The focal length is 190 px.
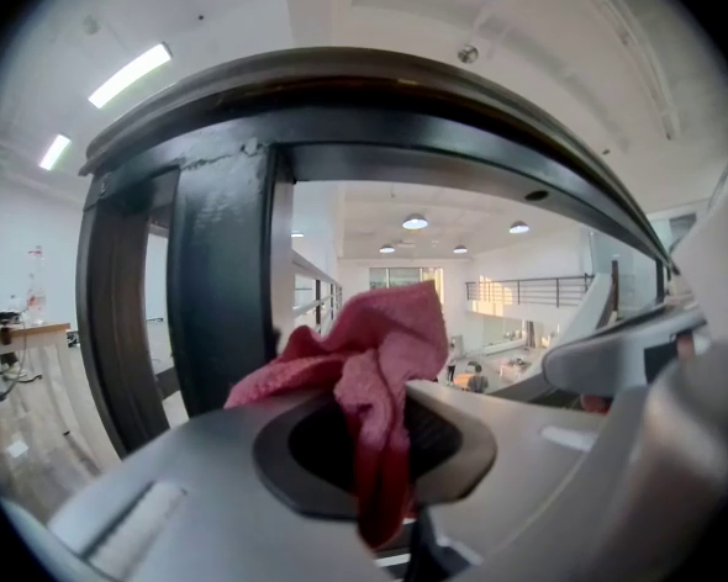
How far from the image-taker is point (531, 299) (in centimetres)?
446.5

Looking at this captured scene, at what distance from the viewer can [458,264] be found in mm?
7759

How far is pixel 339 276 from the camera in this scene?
23.763 ft

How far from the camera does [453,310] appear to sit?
304.85 inches

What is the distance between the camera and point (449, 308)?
773.2 centimetres

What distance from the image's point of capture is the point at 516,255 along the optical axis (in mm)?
5100
